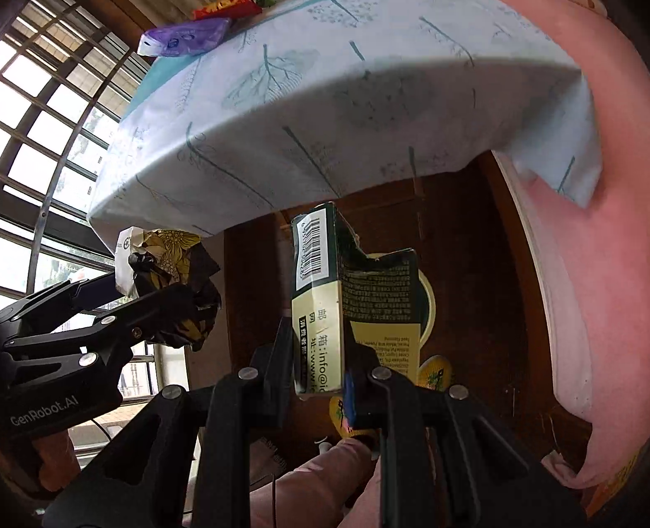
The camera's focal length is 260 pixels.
Depth of pixel [384, 289] from the viewer (centimeters)? Return JSON. -> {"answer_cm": 13.2}
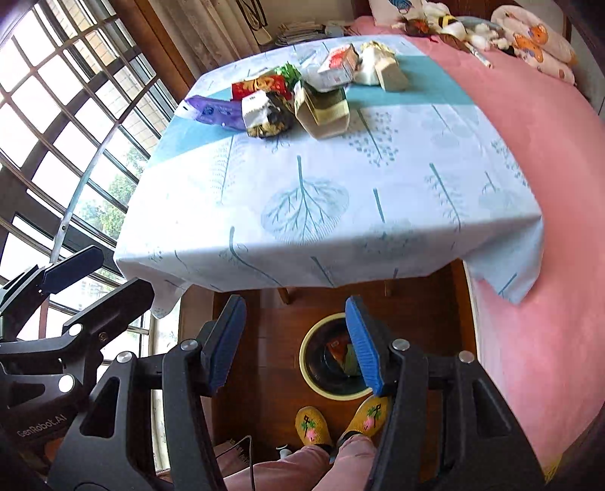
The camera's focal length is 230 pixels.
Depth of pixel [227, 252] from the viewer (centimeters)? Return JSON. -> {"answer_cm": 27.2}
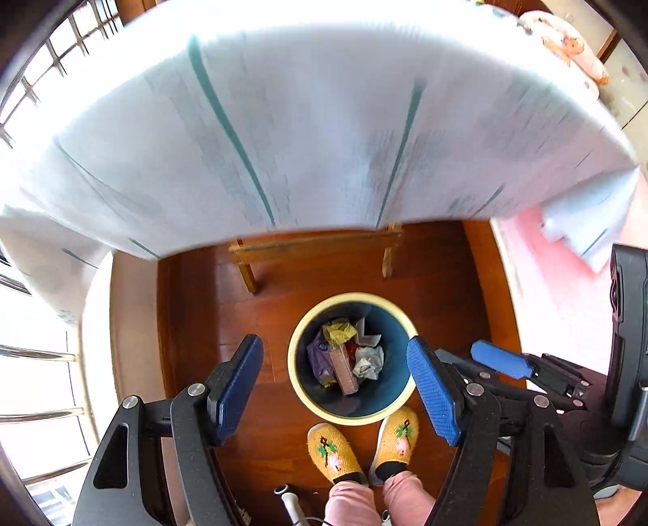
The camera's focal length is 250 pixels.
Depth of pixel [275, 322] from the viewer (centimeters)? Return JSON. -> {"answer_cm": 68.6}
